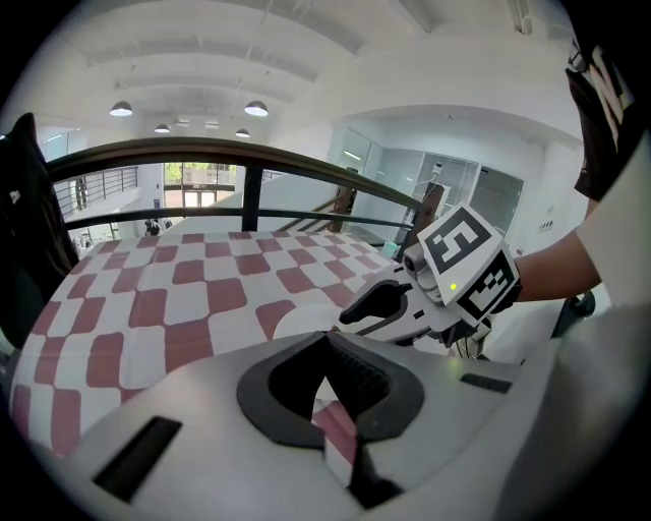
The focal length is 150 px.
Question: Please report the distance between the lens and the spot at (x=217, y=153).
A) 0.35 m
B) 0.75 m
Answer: A

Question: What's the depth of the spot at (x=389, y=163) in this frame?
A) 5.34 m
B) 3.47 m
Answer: B

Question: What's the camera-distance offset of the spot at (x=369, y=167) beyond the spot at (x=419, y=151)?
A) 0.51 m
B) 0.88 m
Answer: B

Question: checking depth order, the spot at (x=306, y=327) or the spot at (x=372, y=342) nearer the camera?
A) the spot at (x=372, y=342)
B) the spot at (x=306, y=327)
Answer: A

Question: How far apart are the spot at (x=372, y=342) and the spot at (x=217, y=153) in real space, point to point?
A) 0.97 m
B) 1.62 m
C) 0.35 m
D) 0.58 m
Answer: D

